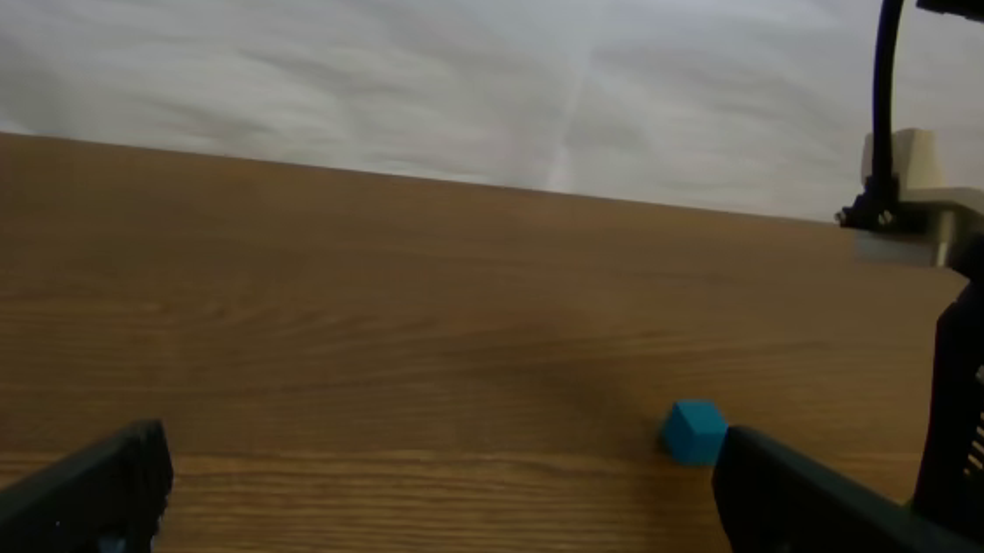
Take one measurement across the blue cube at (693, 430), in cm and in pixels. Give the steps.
Real size ≈ 3.8 cm
Opposite edges: (683, 462), (703, 402)
Size in the image = √((703 - 683)² + (462 - 402)²) = 63 px
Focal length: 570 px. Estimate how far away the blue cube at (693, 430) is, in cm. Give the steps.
Distance from the camera = focal length × real size / size in the image = 570 × 3.8 / 63 = 34.4 cm
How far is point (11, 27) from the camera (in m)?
0.52
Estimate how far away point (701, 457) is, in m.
0.34
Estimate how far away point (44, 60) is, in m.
0.53
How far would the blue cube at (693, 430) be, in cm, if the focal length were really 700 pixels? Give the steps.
Distance from the camera = focal length × real size / size in the image = 700 × 3.8 / 63 = 42.2 cm
